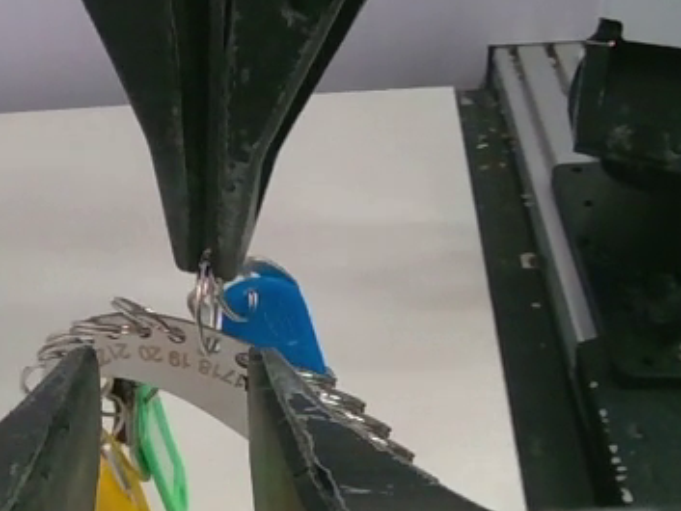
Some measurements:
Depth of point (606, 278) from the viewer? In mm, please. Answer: 483 mm or so.
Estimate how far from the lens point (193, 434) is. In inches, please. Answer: I'd say 16.4 in.
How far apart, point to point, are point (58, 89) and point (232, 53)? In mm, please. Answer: Looks like 720 mm.
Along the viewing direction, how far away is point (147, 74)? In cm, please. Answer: 13.0 cm, roughly.
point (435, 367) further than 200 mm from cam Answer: yes
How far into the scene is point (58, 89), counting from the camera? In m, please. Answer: It's roughly 0.782 m from the lens.
